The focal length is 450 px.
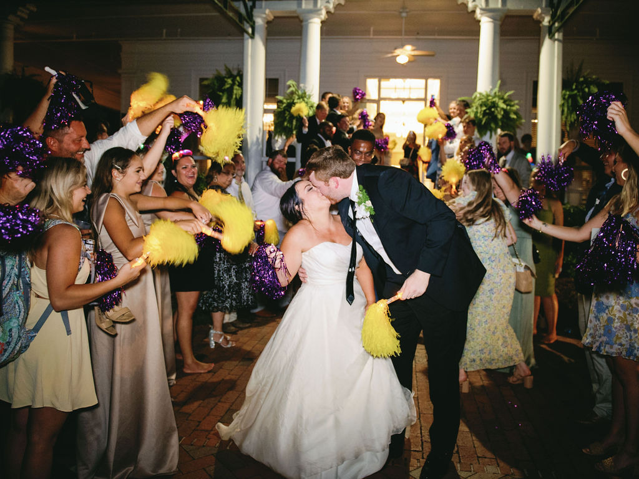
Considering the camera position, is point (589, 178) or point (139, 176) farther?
point (589, 178)

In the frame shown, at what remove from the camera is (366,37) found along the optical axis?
13156 millimetres

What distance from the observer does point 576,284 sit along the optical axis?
343 centimetres

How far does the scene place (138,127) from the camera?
3.62 metres

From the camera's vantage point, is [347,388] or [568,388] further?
[568,388]

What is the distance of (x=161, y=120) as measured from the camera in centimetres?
355

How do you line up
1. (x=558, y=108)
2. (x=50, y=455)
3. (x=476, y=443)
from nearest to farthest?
(x=50, y=455), (x=476, y=443), (x=558, y=108)

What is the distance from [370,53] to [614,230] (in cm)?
1169

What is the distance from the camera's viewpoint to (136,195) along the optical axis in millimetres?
3705

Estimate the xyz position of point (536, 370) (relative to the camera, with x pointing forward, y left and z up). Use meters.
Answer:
(5.18, -2.50, -1.52)

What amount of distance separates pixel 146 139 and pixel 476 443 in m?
3.88

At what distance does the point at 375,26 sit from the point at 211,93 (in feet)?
17.4

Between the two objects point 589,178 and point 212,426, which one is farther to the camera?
point 589,178

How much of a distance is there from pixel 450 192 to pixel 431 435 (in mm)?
3873

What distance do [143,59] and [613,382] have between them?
50.0 feet

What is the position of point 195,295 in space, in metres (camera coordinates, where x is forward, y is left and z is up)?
(4.82, 1.33, -0.60)

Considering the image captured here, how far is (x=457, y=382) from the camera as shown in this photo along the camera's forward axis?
307cm

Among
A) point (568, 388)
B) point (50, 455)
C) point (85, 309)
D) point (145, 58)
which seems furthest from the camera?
point (145, 58)

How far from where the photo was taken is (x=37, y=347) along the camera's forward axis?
8.03 feet

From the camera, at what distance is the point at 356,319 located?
124 inches

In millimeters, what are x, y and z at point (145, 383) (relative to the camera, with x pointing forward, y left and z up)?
(3041, 1178, -975)

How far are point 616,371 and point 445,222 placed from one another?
1.83 m

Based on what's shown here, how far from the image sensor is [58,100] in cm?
313
